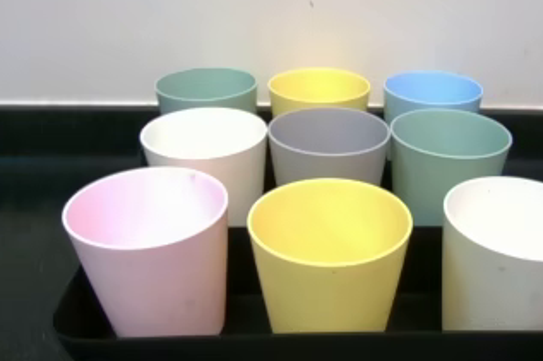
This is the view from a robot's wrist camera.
the yellow cup at (331, 223) width across (cm) = 7
the yellow cup at (331, 223) depth from viewpoint (cm) = 29
the white cup at (521, 228) z-depth (cm) = 29
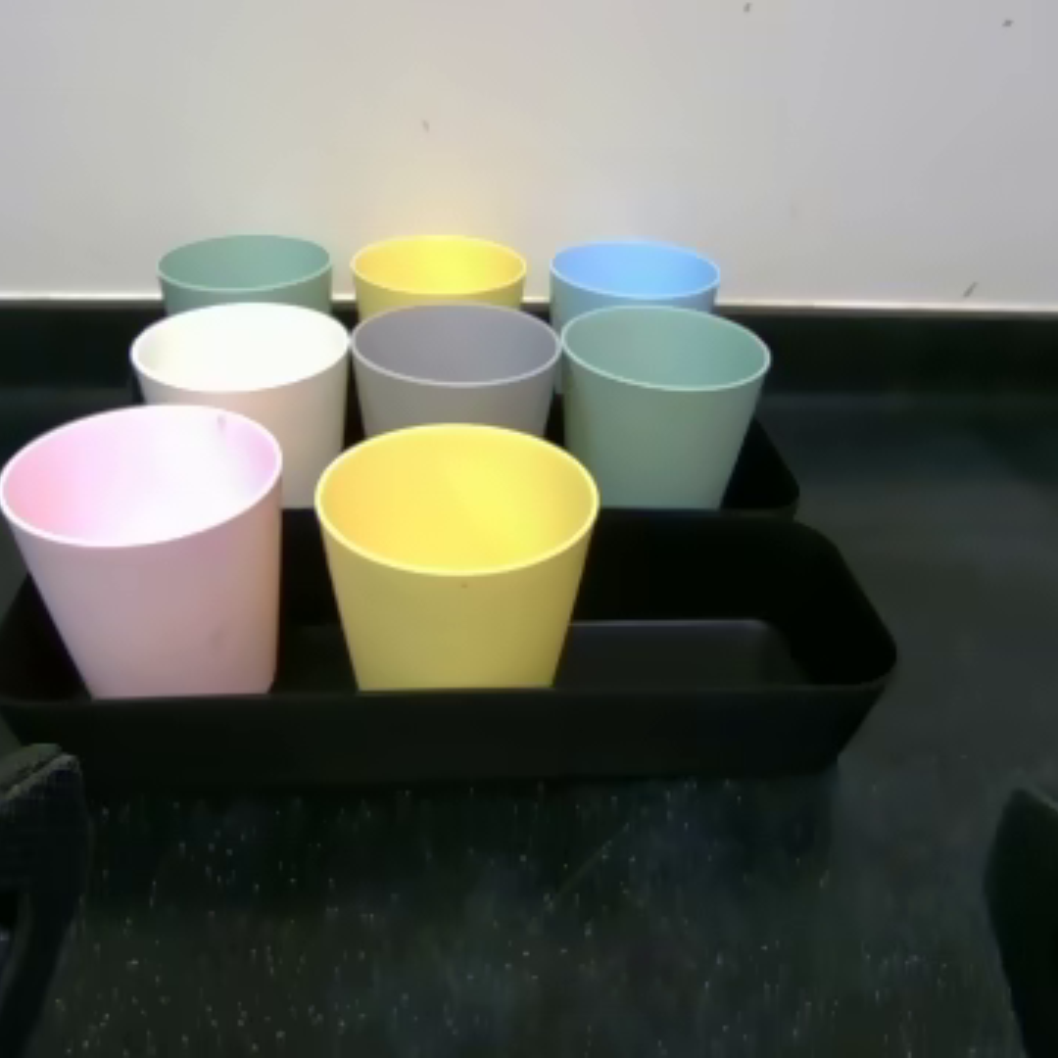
the pink cup at (139, 495) width across (cm) = 7
the black tray at (727, 662) depth from viewpoint (cm) = 34
the pink cup at (139, 495) z-depth (cm) = 29
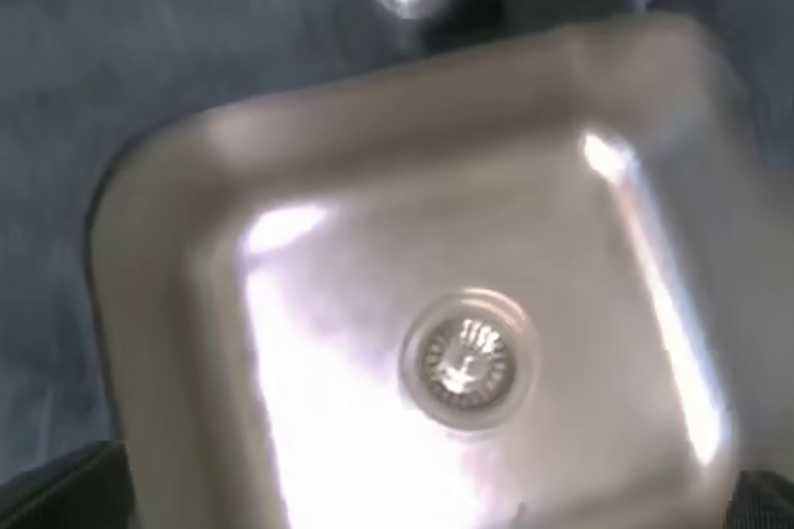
the drain at (471, 341) width across (cm) = 11
the drain at (471, 341) depth from viewpoint (cm) = 50
